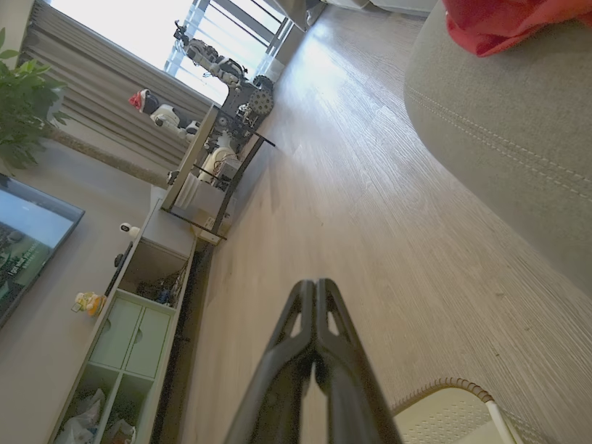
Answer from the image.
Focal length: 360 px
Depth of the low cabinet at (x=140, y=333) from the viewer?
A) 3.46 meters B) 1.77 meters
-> B)
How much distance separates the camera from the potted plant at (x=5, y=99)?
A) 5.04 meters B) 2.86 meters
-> B)
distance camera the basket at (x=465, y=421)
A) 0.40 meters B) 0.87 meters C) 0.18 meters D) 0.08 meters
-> A)
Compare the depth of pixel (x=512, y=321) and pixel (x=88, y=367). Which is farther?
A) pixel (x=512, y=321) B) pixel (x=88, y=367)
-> B)
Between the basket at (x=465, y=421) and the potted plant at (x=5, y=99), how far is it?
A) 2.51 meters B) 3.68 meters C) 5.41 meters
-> B)
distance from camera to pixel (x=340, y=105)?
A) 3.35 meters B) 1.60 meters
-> B)
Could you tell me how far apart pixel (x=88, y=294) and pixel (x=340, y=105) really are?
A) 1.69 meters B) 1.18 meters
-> A)
